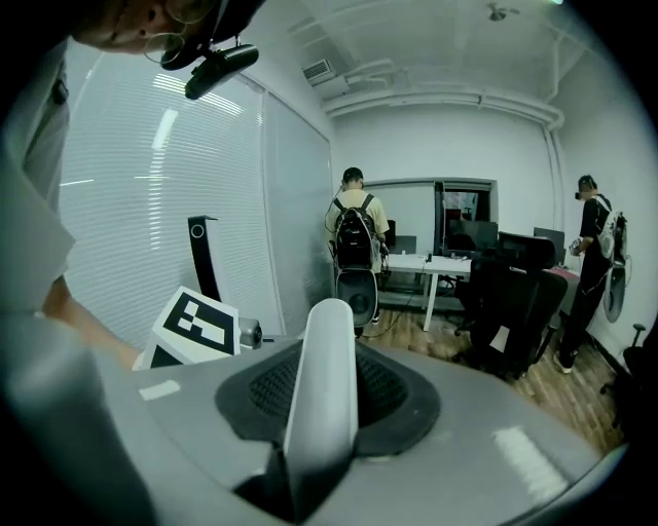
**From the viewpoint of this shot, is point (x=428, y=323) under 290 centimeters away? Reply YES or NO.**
YES.

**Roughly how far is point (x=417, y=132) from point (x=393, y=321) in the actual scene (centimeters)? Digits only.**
256.2

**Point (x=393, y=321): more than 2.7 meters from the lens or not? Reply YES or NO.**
NO.

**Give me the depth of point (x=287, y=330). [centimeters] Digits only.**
132.9

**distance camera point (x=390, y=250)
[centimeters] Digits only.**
202.5

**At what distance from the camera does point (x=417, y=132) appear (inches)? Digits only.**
61.9

